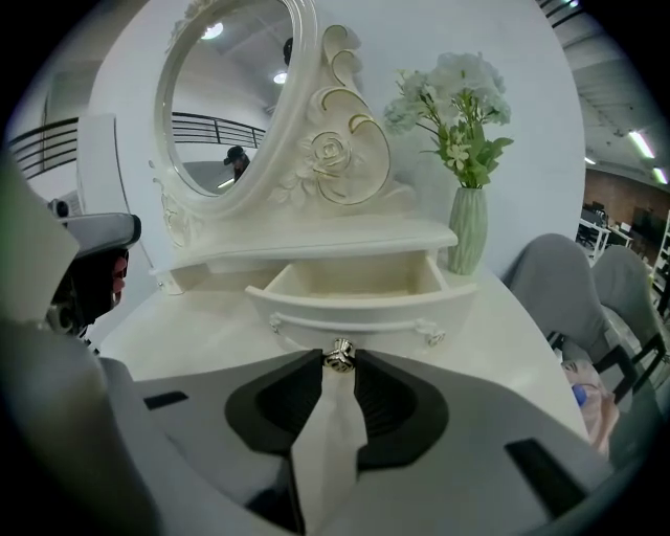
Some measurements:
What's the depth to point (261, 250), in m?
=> It's roughly 0.172 m from the lens.
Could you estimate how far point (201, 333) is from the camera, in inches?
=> Depth: 7.8 in.
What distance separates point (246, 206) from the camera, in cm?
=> Approximately 27.2 cm.
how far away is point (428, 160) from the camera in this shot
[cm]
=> Around 18.2 cm.
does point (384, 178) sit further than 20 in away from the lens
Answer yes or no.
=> No.
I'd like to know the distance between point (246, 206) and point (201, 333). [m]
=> It comes to 0.240 m.
